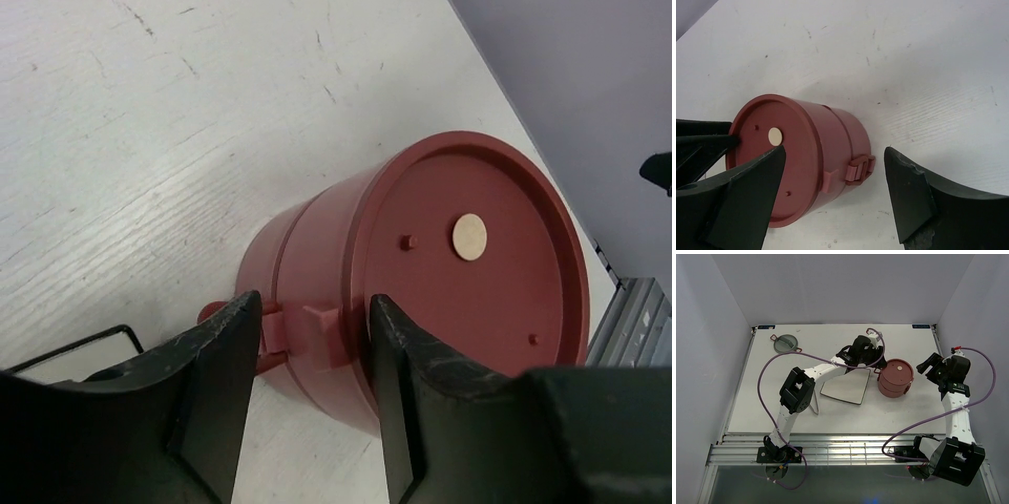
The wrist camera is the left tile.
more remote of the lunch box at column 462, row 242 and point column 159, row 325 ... point column 159, row 325
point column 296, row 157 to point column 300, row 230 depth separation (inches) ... 4
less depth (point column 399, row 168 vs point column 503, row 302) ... point column 399, row 168
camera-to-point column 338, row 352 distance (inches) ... 6
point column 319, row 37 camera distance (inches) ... 12
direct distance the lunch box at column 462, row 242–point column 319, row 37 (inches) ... 9
